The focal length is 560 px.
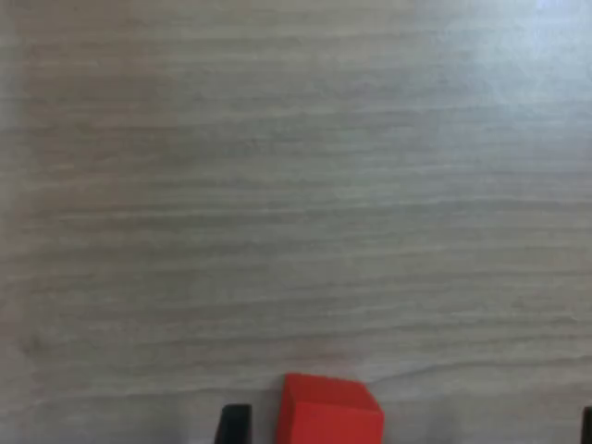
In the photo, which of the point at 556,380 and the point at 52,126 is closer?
the point at 52,126

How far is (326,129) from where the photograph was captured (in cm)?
17.6

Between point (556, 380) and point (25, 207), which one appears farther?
point (556, 380)

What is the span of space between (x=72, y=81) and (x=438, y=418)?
15.5 centimetres

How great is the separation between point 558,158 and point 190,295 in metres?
0.126

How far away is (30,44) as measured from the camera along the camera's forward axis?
16.5cm

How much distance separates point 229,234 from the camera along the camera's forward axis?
0.573 ft

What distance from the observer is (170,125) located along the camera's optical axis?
17.1 centimetres

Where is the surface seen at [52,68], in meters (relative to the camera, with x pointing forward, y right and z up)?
(0.166, -0.071, 0.045)

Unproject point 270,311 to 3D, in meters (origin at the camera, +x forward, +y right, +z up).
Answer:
(0.178, -0.008, -0.028)

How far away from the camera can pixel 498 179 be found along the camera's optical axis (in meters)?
0.183

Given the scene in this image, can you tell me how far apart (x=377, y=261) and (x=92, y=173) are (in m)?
0.092

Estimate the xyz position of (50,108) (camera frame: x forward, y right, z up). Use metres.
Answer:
(0.167, -0.071, 0.034)

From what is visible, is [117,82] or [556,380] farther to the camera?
[556,380]

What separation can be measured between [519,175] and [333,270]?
6.8cm

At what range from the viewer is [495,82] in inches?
7.13

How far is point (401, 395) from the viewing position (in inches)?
7.25

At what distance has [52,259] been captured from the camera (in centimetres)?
16.9

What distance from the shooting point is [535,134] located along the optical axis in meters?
0.184

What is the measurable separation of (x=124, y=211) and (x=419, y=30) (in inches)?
4.19

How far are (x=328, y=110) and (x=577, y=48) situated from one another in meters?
0.083
